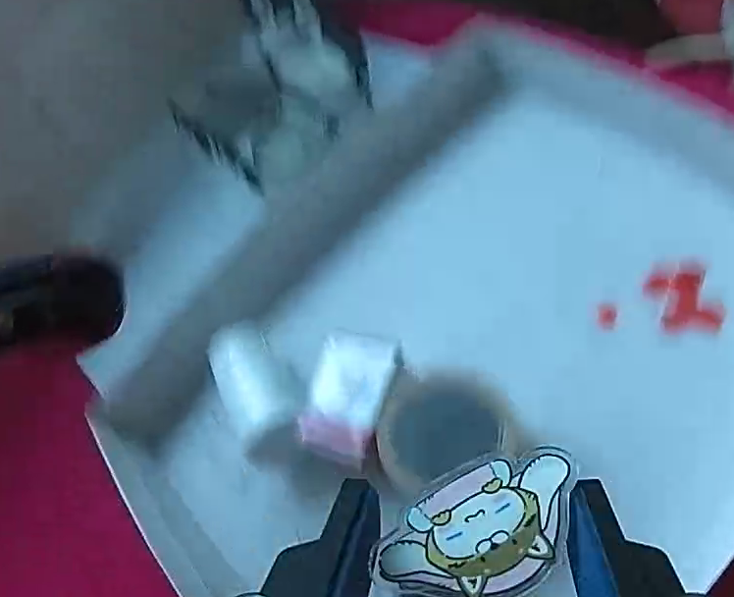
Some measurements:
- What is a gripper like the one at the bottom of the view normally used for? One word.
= Grasping
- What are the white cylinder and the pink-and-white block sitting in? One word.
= Box
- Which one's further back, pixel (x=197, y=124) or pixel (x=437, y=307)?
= pixel (x=197, y=124)
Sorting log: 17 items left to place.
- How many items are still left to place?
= There are 17 items left to place.
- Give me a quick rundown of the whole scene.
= A gripper holding a flat cartoon cat piece is over a shallow white box on a bright pink-red surface. Inside the box are a white cylinder, a small pink-and-white block and a round object with a tan rim and grey middle, plus red markings on the white base. The view is blurry, with a dark rounded object at the left edge and a black-and-white patterned item near the top.
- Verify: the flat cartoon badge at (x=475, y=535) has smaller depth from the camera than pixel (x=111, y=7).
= Yep
